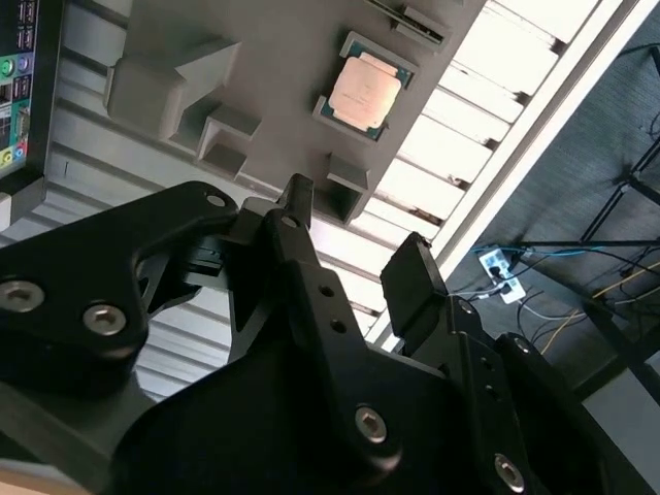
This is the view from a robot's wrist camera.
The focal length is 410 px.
Prompt: Verify: the surface at column 441, row 121 has smaller depth from the camera than the surface at column 333, row 260. True or false?
Response: true

Prompt: Verify: the surface at column 476, row 251 has smaller depth from the camera than the fixture plate at column 279, row 53. True or false?
Response: false

Prompt: Verify: the surface at column 547, row 281 has smaller depth from the camera than the surface at column 493, row 97. True or false?
Response: false

Prompt: Verify: the surface at column 78, row 403 has smaller depth from the camera than the surface at column 573, row 58. True or false?
Response: true

Prompt: Measure the straight-line distance from the fixture plate at column 279, row 53 to the surface at column 547, row 281. Give it in inches. Digits only.
Response: 51.6

Prompt: The surface at column 78, row 403 and the surface at column 333, row 260: distance, in inches? Digits only.
Response: 13.2

